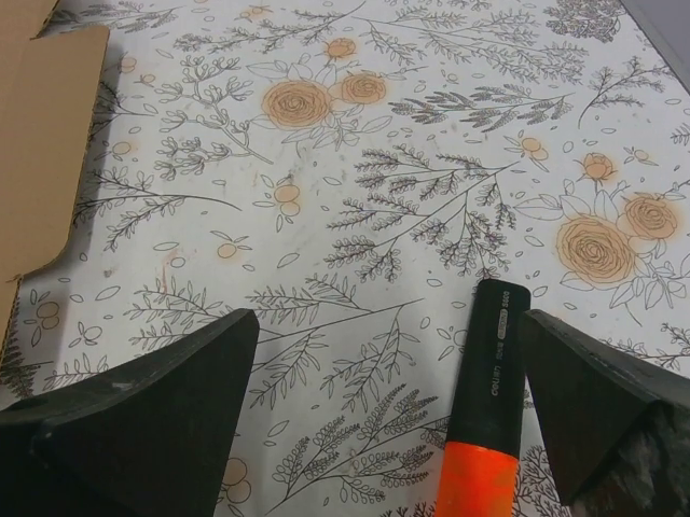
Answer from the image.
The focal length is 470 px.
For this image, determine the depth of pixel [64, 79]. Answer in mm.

273 mm.

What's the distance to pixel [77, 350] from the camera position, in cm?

20.4 cm.

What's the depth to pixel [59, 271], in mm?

222 mm.

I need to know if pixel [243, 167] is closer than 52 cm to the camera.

Yep.

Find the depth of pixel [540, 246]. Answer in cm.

22.3 cm.

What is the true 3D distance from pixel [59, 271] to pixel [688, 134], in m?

0.345 m.

